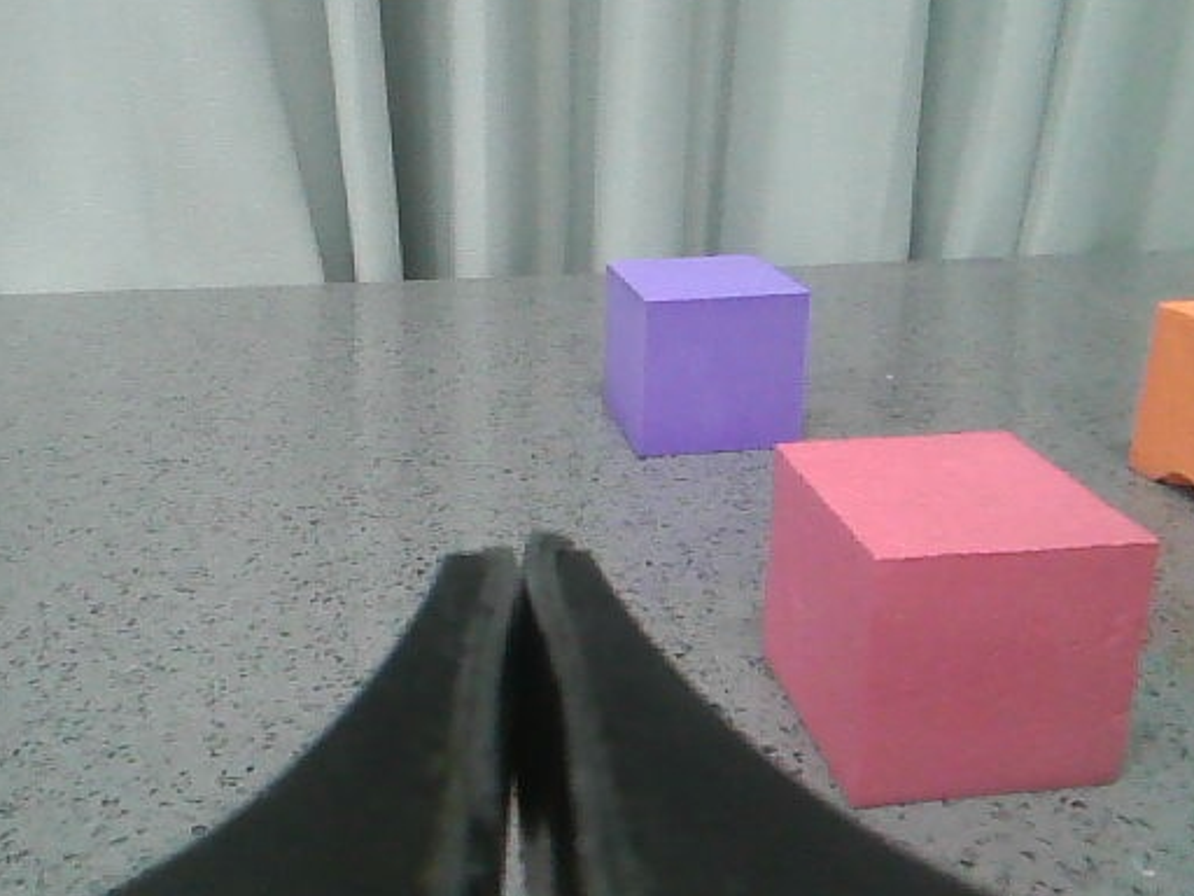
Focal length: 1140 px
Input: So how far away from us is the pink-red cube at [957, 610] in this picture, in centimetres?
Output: 22.9 centimetres
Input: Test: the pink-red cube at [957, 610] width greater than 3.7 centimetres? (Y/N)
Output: Y
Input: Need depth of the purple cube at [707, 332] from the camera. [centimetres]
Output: 40.2 centimetres
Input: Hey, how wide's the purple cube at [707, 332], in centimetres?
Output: 7.6 centimetres
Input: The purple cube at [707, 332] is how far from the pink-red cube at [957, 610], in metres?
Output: 0.184 metres
